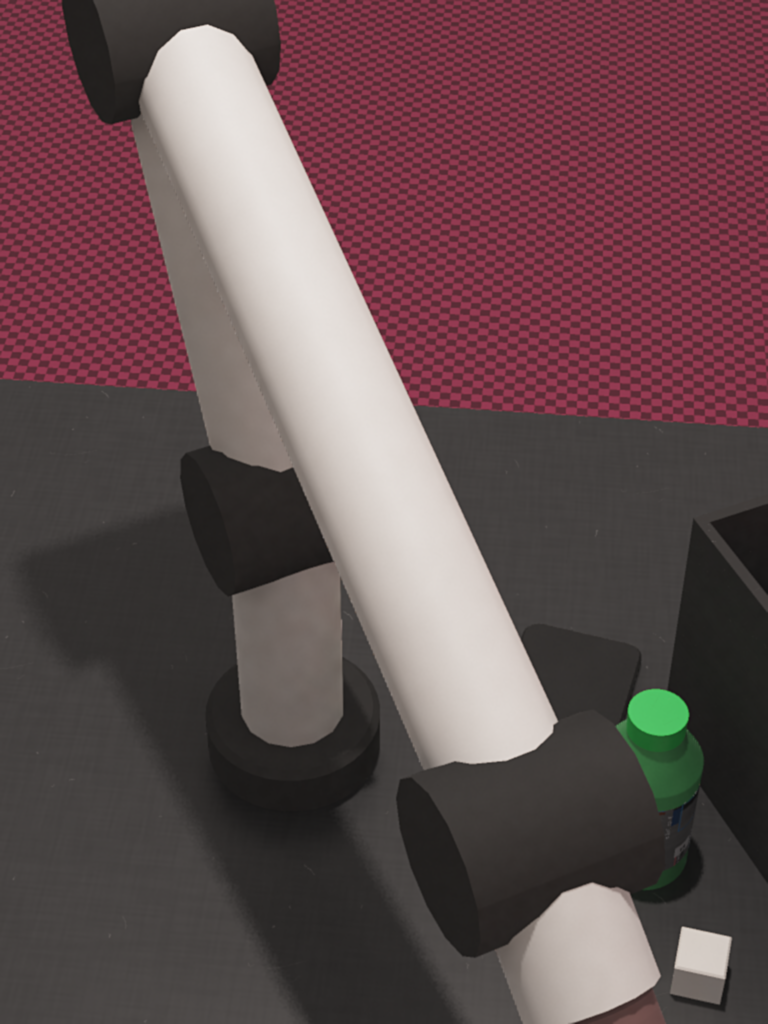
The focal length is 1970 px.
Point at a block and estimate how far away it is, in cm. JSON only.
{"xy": [701, 965], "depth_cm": 98.7}
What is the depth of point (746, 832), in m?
1.059
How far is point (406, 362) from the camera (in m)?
2.674
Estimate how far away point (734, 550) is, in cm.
103.3
